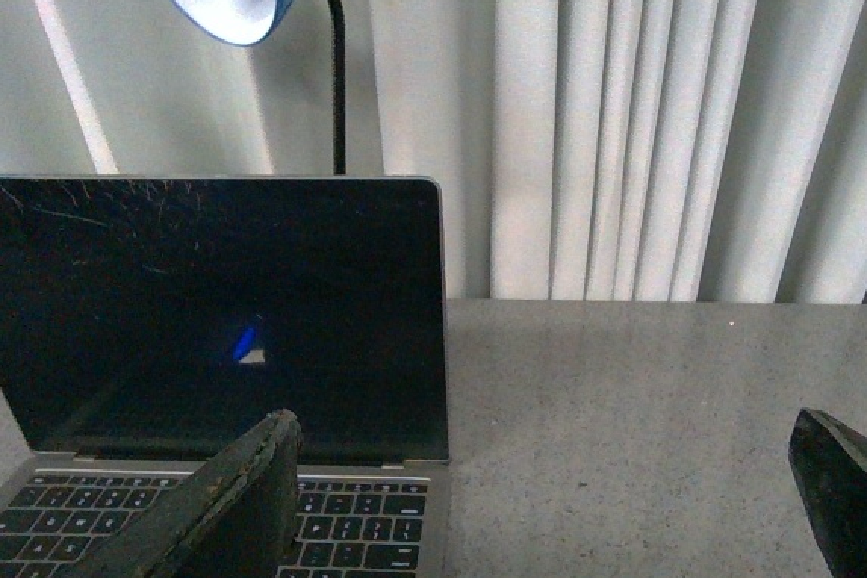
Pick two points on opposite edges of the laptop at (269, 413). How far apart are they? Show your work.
Real size ≈ 30.5 cm
Opposite edges: (12, 413), (445, 413)
Size in the image = 445 - 12 = 433 px
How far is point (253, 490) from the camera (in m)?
0.082
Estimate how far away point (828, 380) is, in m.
0.515
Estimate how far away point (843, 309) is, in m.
0.615
